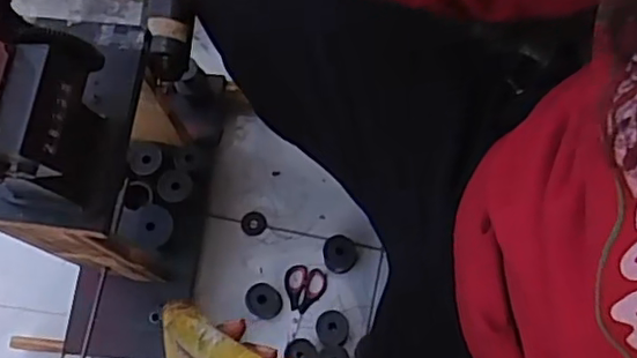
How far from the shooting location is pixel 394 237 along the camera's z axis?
615 millimetres

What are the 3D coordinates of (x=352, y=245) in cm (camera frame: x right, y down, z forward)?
(4.6, 9.2, 93.6)

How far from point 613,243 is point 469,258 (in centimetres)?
18.4

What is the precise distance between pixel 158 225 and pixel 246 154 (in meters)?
0.211

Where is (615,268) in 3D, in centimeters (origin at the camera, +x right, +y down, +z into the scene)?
(14.8, 4.5, 33.6)

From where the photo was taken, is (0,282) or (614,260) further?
(0,282)

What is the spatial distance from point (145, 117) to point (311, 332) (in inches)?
14.29

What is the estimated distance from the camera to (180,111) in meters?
0.904

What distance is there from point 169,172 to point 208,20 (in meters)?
0.224

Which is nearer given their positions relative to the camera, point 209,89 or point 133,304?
point 133,304

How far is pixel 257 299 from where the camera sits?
888mm

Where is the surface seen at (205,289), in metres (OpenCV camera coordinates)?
(-0.157, 0.153, 0.937)

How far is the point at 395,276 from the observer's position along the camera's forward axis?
0.586 m

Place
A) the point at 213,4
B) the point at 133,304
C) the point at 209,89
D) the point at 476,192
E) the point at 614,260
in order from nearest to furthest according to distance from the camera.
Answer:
the point at 614,260 < the point at 476,192 < the point at 213,4 < the point at 133,304 < the point at 209,89

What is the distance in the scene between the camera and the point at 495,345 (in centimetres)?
50.6

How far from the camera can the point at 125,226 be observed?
827 mm

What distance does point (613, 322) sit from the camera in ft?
1.061

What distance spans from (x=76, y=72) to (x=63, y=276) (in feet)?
1.877

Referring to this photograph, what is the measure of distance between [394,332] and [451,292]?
58 millimetres

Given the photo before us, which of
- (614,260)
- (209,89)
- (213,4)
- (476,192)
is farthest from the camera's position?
(209,89)

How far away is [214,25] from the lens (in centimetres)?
75.1

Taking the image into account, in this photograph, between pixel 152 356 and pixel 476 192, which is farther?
pixel 152 356

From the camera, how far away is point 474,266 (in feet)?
1.716
